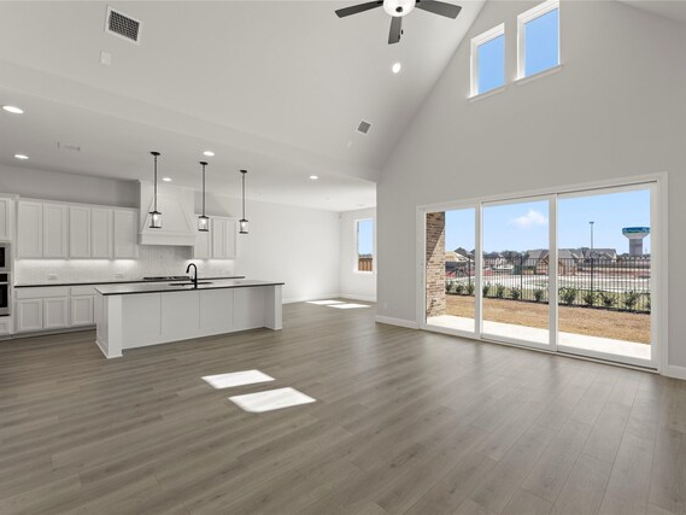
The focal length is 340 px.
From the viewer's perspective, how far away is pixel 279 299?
642 cm

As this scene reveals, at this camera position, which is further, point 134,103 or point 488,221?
point 488,221

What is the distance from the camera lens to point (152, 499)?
1.93 meters

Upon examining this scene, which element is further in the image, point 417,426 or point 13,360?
point 13,360

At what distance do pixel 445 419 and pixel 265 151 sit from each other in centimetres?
447

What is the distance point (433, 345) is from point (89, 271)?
6.62 metres

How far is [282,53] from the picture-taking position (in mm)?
4277

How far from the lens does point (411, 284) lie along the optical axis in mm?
6425

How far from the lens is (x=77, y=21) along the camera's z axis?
129 inches

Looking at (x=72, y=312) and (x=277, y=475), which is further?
(x=72, y=312)

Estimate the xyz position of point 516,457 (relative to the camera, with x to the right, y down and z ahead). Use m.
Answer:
(1.18, 1.36, 2.24)

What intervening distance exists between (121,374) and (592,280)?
6.07 m

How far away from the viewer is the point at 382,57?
497 cm

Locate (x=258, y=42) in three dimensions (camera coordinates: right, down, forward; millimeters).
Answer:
(-988, -2541, 4055)

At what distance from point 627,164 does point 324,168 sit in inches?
174

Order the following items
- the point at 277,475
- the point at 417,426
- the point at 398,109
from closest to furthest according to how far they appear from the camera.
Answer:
1. the point at 277,475
2. the point at 417,426
3. the point at 398,109

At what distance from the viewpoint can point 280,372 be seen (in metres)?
4.01

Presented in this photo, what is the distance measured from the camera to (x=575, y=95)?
4413 mm

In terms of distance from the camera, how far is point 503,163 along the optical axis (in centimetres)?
515

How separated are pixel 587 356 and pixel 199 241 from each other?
7.75 m

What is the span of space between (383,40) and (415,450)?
5.03m

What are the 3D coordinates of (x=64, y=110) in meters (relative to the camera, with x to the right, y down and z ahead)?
(-3.06, -1.62, 3.89)

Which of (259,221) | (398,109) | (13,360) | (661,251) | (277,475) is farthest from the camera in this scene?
(259,221)
